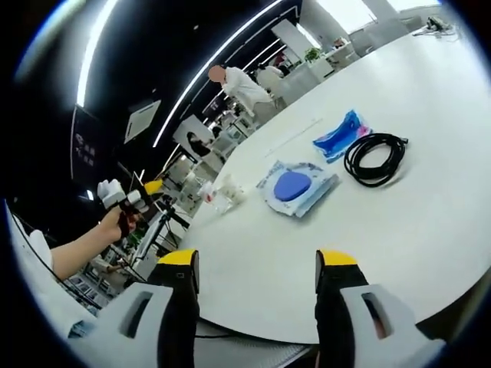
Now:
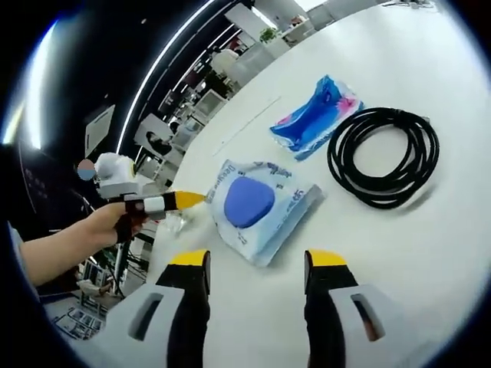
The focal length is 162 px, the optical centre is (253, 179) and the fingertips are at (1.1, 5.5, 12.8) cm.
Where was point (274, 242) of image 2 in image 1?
[308, 202]
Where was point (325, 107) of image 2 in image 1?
[349, 131]
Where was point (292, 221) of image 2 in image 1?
[320, 193]
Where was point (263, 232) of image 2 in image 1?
[301, 200]
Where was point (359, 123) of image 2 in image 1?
[365, 142]
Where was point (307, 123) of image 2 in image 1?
[336, 141]
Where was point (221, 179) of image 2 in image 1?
[272, 172]
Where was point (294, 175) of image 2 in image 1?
[325, 170]
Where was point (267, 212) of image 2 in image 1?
[305, 190]
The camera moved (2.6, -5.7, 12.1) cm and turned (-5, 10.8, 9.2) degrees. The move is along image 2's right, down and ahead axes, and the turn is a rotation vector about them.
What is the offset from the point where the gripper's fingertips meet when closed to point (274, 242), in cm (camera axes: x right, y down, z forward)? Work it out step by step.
Match in image 1: (308, 202)
Lens distortion: small
With the camera's turn undone = (308, 202) rotated by (5, -10.8, -9.2) degrees = (277, 181)
Disparity in y = 181 - 242 = -61 px
Pixels from centre = 181 - 179 = 2 px
Depth = (focal length × move down - pixels from centre × move ahead) / disparity = (162 × (-5.7) - 2 × 12.1) / (-61) = (-923.4 - 24.2) / (-61) = -947.6 / (-61) = 15.5 cm
Right of the camera ≈ 2.2 cm
Down from the camera ≈ 6.3 cm
Offset = (right, down, depth) - fingertips = (2.2, 6.3, 15.5) - (1.1, 5.5, 12.8) = (1.1, 0.8, 2.7) cm
Between the fingers? no
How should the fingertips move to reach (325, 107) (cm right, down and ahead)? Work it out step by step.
Match in image 1: (349, 131)
Lens distortion: too large to triangulate
Depth by eye ≈ 20.6 cm
Right of the camera ≈ 10.7 cm
Down from the camera ≈ -10.7 cm
Offset = (right, down, depth) - fingertips = (10.7, -10.7, 20.6) - (1.1, 5.5, 12.8) = (9.6, -16.2, 7.8) cm
Between the fingers? no
